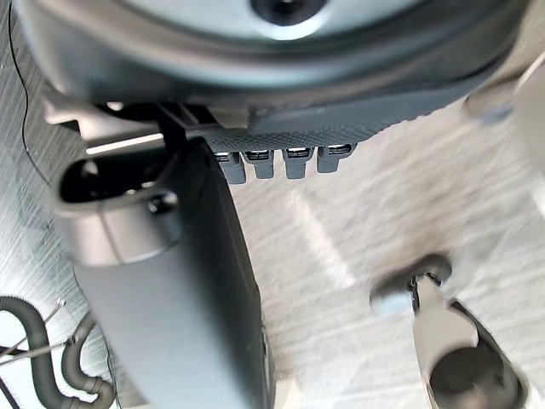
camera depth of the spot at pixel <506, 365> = 279 millimeters
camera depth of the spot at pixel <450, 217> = 566 millimeters
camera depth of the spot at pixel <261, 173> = 148 millimeters
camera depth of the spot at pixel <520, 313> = 560 millimeters
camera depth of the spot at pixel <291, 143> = 95 millimeters
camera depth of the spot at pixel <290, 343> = 858 millimeters
